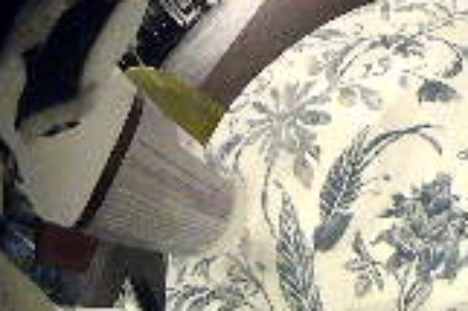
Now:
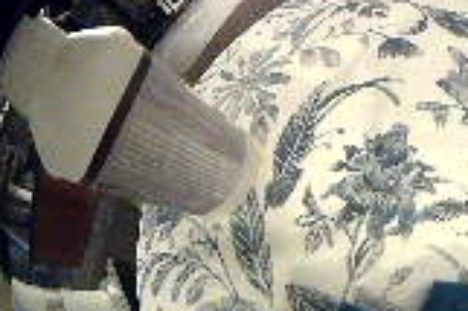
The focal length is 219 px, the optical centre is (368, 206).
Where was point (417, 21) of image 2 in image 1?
[451, 62]
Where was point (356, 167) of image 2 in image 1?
[403, 215]
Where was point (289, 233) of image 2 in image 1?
[339, 277]
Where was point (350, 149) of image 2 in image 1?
[397, 197]
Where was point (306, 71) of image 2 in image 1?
[347, 111]
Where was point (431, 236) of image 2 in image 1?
out of view
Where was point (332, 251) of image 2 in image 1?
[382, 294]
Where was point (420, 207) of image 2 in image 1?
[463, 254]
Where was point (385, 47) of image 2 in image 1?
[424, 91]
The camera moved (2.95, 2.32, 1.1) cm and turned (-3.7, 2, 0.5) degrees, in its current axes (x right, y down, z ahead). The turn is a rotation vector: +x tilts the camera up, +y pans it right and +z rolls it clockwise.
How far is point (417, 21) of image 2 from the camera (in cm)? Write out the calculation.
In image 1: (451, 62)
Lens distortion: too large to triangulate
Estimated depth: about 17.5 cm
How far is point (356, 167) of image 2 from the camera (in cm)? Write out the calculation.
In image 1: (403, 215)
Lens distortion: small
Without the rotation = (403, 215) rotated by (3.7, -2, -0.5) degrees = (395, 201)
Parallax in x = 395 - 356 = 39 px
Pixels from centre = 395 - 368 = 27 px
Depth = (focal length * move right - pixels from centre * move ahead) / parallax = (219 * 2.95 - 27 * 1.1) / 39 = (646.05 - 29.7) / 39 = 616.35 / 39 = 15.8 cm
